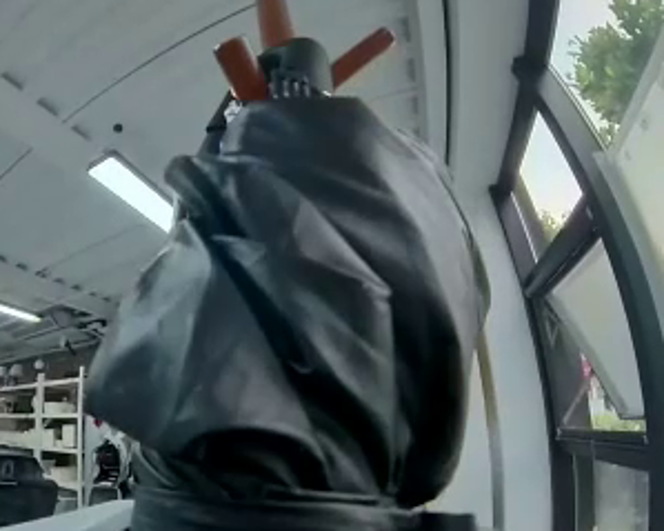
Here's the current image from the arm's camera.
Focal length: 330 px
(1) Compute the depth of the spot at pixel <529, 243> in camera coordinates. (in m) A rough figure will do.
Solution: 1.94 m
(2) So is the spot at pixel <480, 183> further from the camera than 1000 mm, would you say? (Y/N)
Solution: Y
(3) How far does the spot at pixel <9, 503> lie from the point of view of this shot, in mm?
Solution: 910 mm
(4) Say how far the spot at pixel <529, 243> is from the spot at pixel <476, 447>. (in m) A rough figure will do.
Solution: 1.18 m
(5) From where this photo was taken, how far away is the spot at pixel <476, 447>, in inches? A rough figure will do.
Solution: 62 in
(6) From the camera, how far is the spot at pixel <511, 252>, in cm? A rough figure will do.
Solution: 196 cm
